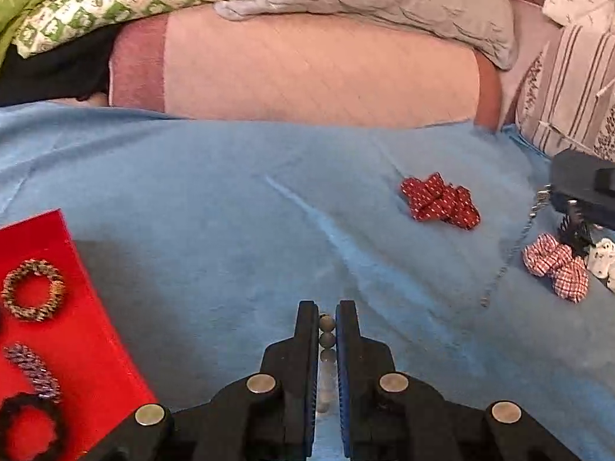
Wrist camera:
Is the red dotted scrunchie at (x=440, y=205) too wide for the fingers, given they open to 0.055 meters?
yes
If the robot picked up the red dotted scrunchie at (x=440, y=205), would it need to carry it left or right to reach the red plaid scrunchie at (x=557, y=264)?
right
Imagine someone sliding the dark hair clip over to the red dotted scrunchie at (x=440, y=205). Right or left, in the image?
left
